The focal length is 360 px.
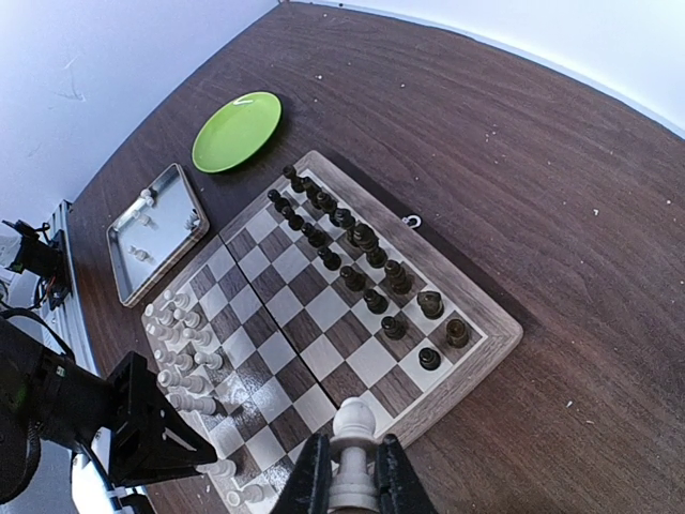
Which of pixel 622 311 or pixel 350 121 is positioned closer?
pixel 622 311

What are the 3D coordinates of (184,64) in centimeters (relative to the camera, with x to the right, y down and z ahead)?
(-36.6, -42.3, 68.2)

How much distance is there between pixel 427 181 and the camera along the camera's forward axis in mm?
356

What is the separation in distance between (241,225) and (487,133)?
28.4 cm

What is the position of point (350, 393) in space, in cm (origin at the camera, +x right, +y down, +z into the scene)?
(0.2, 10.8, 26.7)

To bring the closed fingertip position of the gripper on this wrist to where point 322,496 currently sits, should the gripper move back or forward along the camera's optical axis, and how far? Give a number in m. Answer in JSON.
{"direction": "back", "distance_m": 0.027}

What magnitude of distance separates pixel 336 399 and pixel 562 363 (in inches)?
7.15

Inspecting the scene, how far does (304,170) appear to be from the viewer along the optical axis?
1.261 feet

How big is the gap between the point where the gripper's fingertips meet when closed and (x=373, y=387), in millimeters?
179

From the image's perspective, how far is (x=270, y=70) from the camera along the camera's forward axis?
0.558m

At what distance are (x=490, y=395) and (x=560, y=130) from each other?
10.95 inches

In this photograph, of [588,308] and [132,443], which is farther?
[588,308]

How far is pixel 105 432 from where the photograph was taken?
167mm

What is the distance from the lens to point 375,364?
27.2cm

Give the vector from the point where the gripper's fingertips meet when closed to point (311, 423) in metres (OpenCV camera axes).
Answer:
(-0.030, 0.080, 0.174)

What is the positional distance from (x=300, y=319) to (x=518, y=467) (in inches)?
8.60

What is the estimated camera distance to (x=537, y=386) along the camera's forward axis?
0.244m

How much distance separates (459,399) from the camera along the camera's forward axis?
0.242 meters

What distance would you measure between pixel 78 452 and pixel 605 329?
1.293 feet

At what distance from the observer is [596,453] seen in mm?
203

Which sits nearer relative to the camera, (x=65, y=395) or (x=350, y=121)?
(x=65, y=395)

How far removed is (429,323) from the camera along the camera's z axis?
271mm

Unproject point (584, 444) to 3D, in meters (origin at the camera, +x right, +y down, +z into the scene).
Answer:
(0.180, 0.145, 0.210)

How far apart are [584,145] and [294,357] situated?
35.3cm

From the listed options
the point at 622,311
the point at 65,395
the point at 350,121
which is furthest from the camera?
the point at 350,121

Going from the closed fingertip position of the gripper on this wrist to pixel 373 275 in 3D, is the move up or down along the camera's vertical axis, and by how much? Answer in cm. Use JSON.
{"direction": "up", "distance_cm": 3.6}

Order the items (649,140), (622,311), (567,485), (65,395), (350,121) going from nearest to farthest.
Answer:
(65,395) → (567,485) → (622,311) → (649,140) → (350,121)
